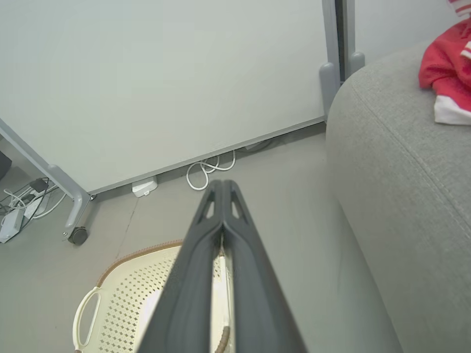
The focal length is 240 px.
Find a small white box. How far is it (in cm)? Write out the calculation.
Location: (145, 185)
Endpoints: (132, 191), (157, 183)
Apparent size = √((157 − 132)² + (191 − 183)²) = 26 px
Real size ≈ 9.7 cm
Distance = focal length × real size ÷ apparent size = 240 × 9.7 ÷ 26 = 89.5 cm
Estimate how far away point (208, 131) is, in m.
0.77
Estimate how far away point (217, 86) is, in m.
0.67
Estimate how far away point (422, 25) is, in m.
0.57
